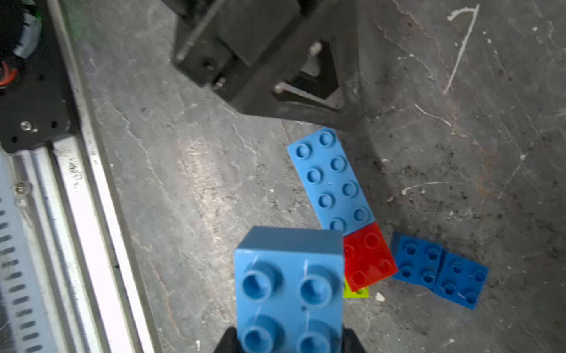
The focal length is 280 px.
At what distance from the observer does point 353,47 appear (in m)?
0.13

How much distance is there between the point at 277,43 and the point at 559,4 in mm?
251

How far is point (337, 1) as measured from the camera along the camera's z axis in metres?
0.11

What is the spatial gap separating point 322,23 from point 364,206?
102 mm

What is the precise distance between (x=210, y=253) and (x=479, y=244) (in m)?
0.22

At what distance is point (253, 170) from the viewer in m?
0.24

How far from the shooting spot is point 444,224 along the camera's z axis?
0.717 ft

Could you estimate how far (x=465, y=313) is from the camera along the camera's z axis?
0.22m

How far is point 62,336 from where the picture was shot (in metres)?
0.26

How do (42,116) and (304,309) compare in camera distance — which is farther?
(42,116)

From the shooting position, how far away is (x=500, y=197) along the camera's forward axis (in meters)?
0.21

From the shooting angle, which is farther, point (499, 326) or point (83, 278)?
point (83, 278)

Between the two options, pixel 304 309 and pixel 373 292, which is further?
pixel 373 292

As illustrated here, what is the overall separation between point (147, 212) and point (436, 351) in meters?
0.27

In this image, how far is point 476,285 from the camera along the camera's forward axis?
197mm

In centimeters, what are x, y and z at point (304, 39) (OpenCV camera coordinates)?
(0.9, -5.1, 11.2)

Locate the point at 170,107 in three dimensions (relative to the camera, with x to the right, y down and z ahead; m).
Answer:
(-0.097, -0.056, 0.247)

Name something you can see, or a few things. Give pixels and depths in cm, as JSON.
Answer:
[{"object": "loose light blue brick", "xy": [290, 277], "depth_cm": 8.1}]
